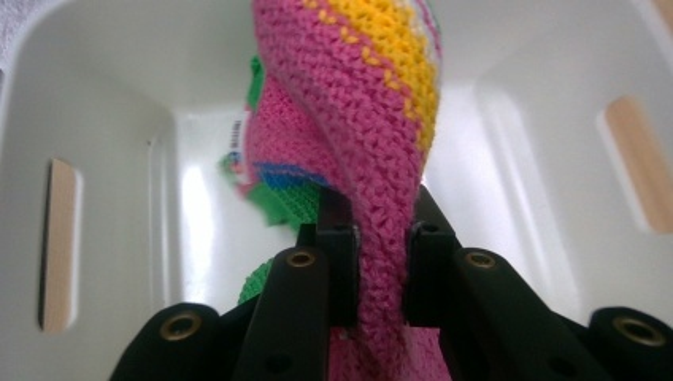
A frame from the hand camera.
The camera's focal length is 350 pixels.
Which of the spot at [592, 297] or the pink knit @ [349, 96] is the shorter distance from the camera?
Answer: The pink knit @ [349, 96]
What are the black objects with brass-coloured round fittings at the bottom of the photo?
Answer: The gripper's fingers
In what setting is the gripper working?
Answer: Inside a white plastic bin
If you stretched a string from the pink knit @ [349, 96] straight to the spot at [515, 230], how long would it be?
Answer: 0.179m
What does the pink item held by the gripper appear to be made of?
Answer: It appears to be made of knitted yarn.
